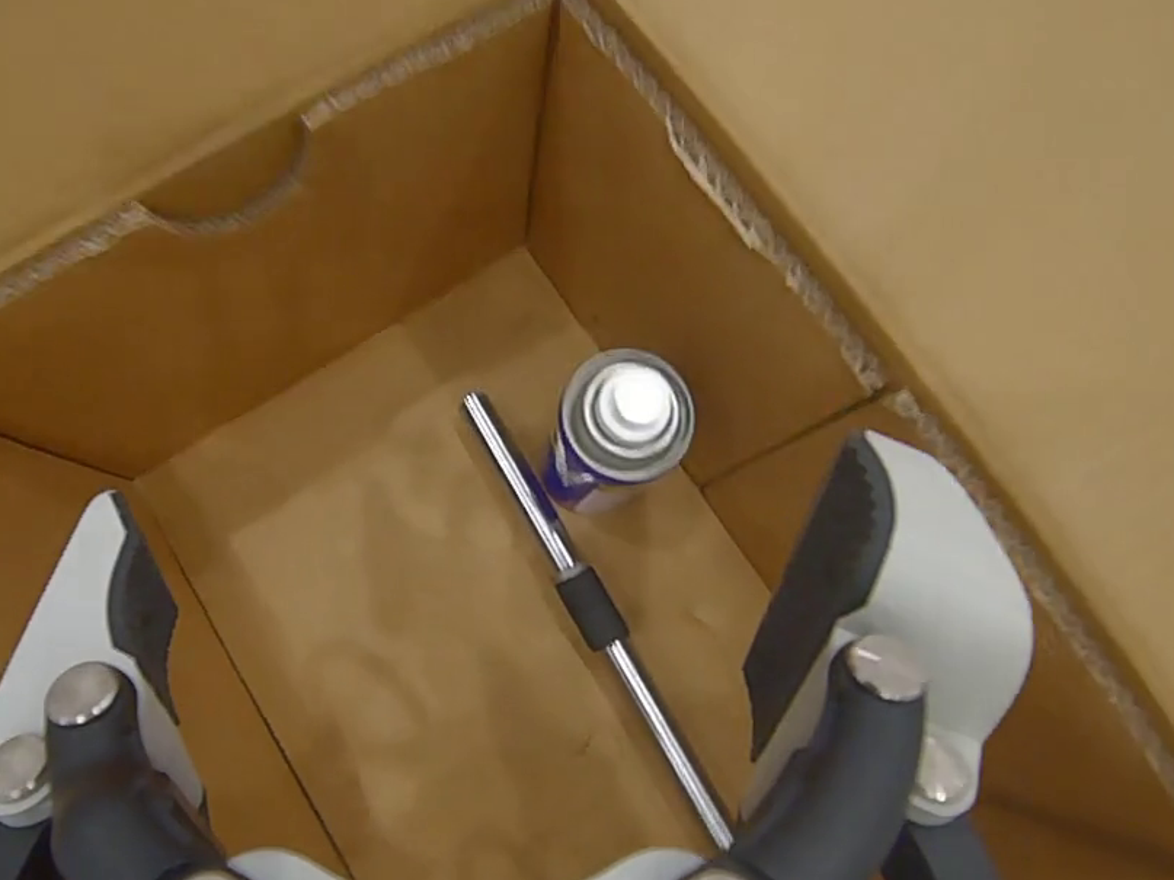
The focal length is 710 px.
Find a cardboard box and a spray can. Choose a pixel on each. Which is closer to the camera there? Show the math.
Cardboard box: pixel (130, 60), depth ≈ 16.8 cm
Spray can: pixel (627, 412), depth ≈ 21.7 cm
Compare the depths: 16.8 < 21.7
Closer: cardboard box
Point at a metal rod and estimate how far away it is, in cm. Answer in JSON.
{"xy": [479, 412], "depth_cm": 31.2}
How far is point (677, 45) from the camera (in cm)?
18.7
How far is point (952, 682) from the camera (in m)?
0.078
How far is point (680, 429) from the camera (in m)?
0.223
